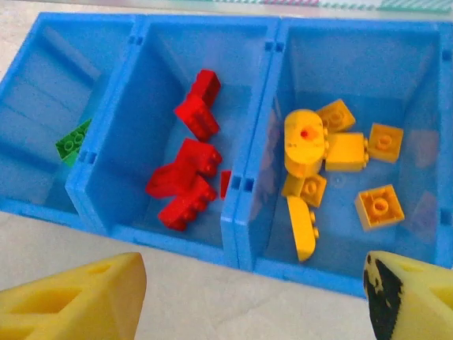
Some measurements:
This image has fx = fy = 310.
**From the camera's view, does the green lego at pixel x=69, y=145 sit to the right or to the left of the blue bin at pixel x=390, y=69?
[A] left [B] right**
A

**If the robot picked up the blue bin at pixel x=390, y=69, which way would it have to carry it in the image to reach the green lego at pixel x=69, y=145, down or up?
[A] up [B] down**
B

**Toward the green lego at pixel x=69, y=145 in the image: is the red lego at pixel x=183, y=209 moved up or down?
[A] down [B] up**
B

